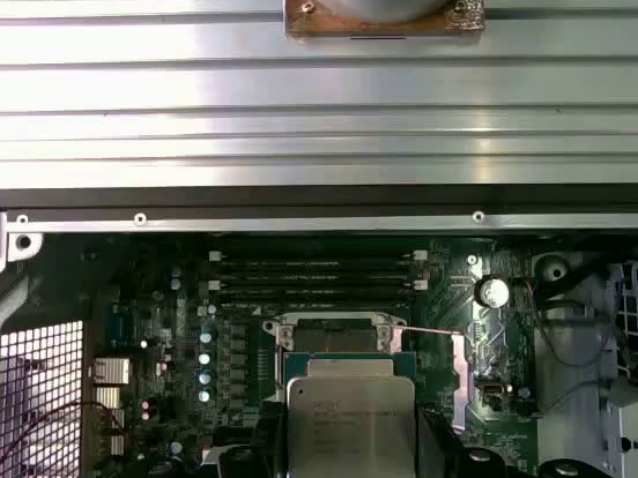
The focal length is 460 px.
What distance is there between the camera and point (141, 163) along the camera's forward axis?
0.367m

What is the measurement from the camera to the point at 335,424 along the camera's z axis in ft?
0.483

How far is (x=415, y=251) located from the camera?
315 mm

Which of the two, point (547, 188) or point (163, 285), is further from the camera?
point (163, 285)

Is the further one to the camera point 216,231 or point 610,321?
point 610,321

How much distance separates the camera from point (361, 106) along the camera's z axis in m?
0.364

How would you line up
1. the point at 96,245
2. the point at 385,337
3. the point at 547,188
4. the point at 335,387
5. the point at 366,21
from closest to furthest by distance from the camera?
the point at 335,387 < the point at 547,188 < the point at 96,245 < the point at 385,337 < the point at 366,21

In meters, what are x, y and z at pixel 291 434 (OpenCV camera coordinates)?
(-0.009, 0.063, 0.147)

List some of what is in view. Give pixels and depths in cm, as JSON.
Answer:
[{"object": "cpu", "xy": [351, 433], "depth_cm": 14.7}]

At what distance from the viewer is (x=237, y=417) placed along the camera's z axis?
326 mm

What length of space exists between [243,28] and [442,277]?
0.254 m

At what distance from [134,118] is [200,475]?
0.330m

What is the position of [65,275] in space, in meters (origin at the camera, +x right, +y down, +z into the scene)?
(-0.132, 0.019, 0.237)

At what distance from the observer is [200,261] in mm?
335

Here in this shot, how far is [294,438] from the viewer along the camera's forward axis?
5.78 inches

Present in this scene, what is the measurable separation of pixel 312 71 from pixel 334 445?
11.74 inches

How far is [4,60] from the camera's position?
14.85 inches

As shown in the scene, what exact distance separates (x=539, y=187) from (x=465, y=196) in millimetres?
30
